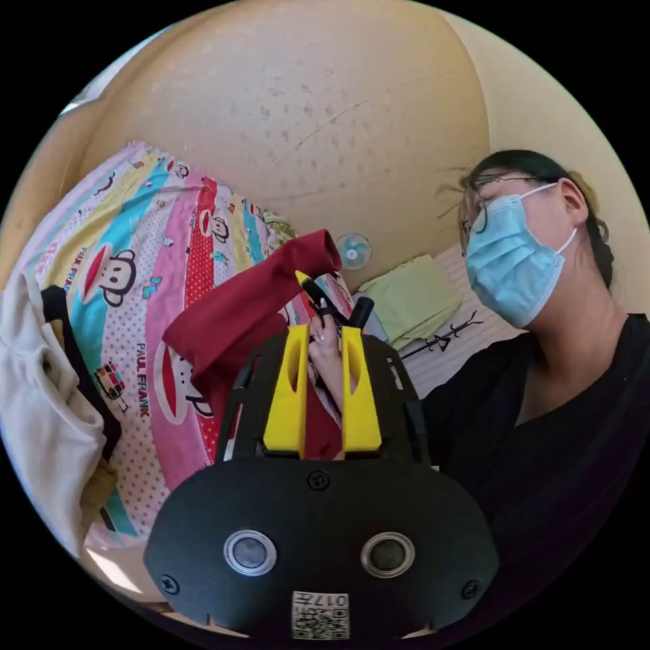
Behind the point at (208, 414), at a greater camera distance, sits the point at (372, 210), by 121.5 cm.
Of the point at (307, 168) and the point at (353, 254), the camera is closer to the point at (307, 168).
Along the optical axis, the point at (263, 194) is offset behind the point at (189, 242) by 57.9 cm.
